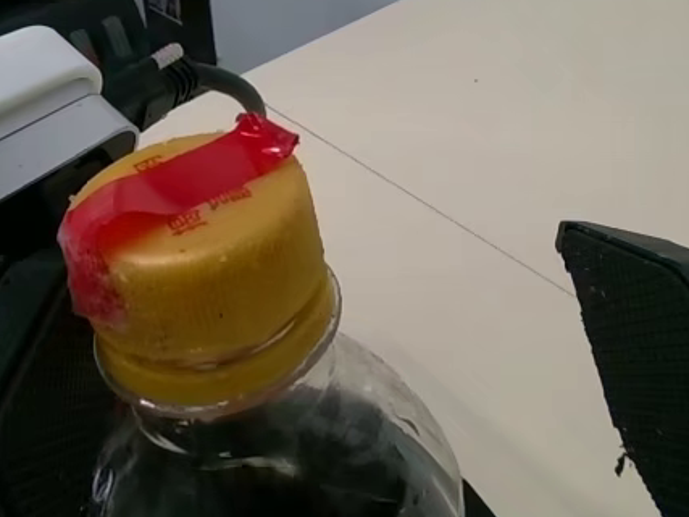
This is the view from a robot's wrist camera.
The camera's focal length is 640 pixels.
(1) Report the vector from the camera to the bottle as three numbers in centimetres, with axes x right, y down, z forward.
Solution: [-1.1, 1.1, 6.4]
